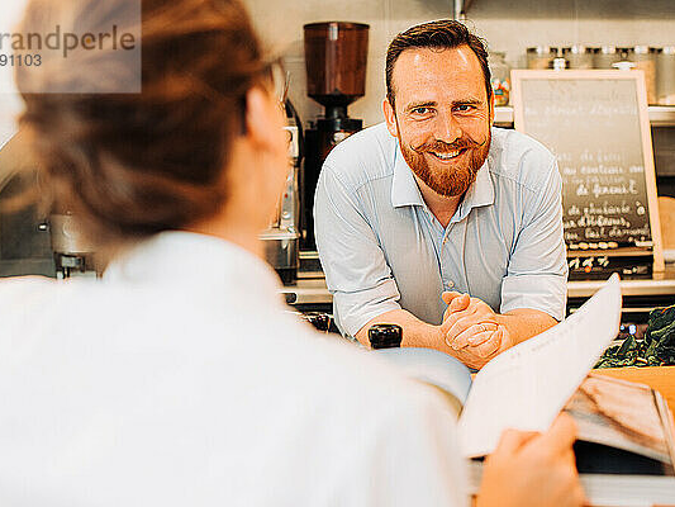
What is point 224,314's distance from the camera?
0.54 meters

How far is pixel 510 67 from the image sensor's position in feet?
10.8

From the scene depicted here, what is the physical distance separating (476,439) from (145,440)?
0.35 meters

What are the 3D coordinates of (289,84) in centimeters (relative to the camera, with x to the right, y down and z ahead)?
(-18, -63, 321)

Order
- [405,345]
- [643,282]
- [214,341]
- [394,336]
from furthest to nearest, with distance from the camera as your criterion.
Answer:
1. [643,282]
2. [405,345]
3. [394,336]
4. [214,341]

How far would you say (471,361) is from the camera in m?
1.57

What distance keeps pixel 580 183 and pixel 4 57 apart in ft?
6.83

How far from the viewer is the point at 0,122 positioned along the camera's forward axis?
2.84m

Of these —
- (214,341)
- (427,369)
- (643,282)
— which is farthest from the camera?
(643,282)

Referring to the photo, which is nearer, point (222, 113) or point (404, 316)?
point (222, 113)

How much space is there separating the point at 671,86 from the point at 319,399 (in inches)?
119

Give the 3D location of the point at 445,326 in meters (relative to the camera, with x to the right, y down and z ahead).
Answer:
(0.20, 0.13, 1.55)

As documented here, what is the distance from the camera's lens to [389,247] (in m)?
1.93

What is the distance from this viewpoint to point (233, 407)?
508 millimetres

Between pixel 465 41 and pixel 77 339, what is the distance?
4.71ft

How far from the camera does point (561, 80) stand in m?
3.09

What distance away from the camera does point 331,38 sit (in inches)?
116

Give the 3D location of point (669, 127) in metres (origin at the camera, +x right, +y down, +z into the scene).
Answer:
(1.31, -0.50, 3.38)

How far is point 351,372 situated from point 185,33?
0.83 ft

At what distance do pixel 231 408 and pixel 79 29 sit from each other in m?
0.28

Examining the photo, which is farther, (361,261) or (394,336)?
(361,261)

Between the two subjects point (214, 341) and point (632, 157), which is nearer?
point (214, 341)

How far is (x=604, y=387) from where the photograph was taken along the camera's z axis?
0.97 m
